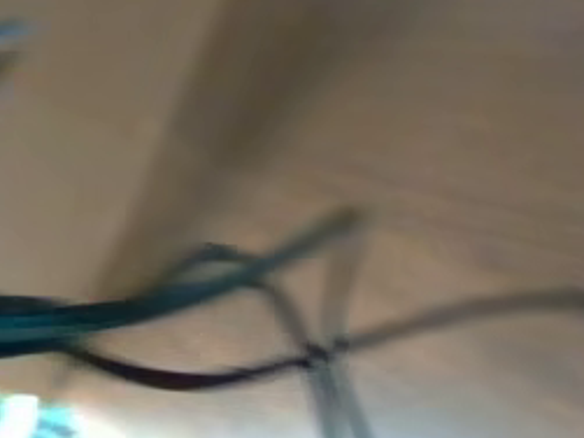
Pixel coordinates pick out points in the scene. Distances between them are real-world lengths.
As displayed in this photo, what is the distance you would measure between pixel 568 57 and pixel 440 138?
110mm

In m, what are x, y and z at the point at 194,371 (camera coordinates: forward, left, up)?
(0.743, 0.097, -0.151)

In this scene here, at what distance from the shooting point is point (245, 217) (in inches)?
30.20

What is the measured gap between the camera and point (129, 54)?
1000mm

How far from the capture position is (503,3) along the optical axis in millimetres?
560

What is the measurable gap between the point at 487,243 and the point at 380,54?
24.4 cm

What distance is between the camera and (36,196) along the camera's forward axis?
98.1 cm

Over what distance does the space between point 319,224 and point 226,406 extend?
18.3 cm

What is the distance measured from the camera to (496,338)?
458 mm

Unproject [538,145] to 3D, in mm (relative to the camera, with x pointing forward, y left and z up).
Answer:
(487, -157, 47)

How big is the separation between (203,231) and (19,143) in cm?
30.1

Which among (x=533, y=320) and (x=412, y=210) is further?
(x=412, y=210)

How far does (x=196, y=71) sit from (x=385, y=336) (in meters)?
0.594

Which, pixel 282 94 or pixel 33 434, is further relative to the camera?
pixel 33 434

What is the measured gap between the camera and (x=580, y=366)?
407 mm

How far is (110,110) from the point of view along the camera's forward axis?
3.291 ft

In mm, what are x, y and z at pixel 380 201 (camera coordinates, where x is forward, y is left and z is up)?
(596, -69, 14)

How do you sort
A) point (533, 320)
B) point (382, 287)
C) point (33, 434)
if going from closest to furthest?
point (533, 320) → point (382, 287) → point (33, 434)

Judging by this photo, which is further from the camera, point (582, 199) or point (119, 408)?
point (119, 408)

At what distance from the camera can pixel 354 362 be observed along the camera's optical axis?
1.823ft

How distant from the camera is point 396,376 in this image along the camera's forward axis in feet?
1.689

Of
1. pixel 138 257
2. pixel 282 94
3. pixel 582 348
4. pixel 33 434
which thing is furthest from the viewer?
pixel 33 434

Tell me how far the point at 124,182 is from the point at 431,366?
2.123 ft
